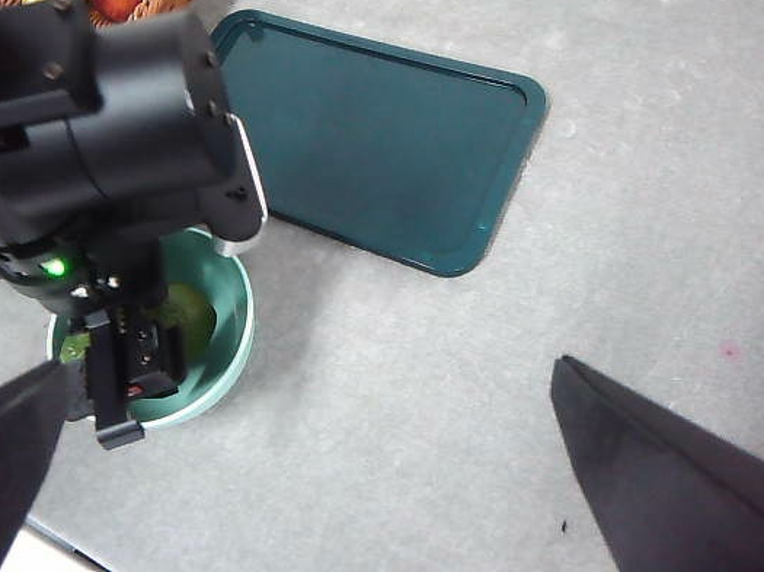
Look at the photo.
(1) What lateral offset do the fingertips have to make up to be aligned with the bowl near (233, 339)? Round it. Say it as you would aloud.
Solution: Five centimetres to the left
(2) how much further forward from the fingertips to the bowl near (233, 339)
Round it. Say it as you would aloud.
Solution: Twenty-three centimetres
